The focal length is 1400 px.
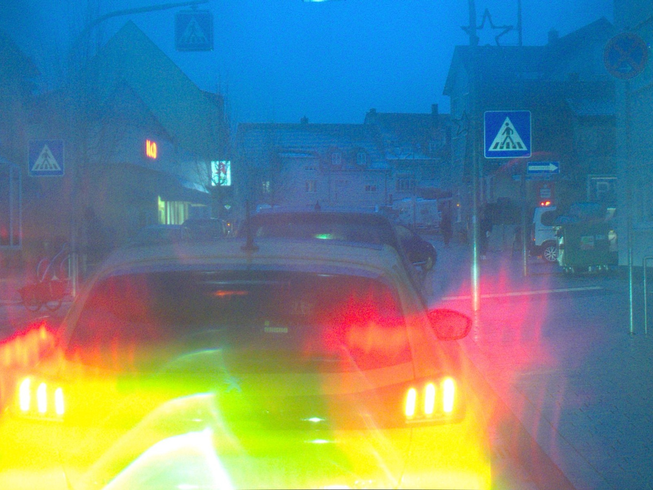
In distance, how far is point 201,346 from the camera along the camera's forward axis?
4.48 metres

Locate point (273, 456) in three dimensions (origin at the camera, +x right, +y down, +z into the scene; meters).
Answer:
(-0.16, 0.64, 4.23)

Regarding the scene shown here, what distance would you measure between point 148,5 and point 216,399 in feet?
82.6

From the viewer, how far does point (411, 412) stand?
439 centimetres

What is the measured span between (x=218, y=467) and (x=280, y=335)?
21.1 inches

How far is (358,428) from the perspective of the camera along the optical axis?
14.1ft

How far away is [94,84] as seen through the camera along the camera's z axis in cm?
2880

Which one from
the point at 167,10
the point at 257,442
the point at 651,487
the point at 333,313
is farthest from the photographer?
the point at 167,10

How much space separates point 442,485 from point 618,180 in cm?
3090

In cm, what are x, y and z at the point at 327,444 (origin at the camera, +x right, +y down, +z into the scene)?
(0, 59, 420)

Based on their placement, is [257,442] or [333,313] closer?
[257,442]

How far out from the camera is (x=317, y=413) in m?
4.23

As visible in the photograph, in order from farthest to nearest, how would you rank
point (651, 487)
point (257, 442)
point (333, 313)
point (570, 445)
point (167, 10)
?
point (167, 10)
point (570, 445)
point (651, 487)
point (333, 313)
point (257, 442)

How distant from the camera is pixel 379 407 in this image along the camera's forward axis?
435cm

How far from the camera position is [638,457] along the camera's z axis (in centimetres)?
875

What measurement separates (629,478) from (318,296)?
398 centimetres

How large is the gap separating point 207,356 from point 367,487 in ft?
2.12

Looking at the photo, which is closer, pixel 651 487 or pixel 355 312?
pixel 355 312

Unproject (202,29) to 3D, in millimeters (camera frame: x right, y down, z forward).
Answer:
(-2519, -4355, 28443)

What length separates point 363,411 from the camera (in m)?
4.22

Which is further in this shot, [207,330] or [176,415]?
[207,330]

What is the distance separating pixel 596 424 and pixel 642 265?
61.5 feet

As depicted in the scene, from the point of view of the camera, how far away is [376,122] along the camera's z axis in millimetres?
22236
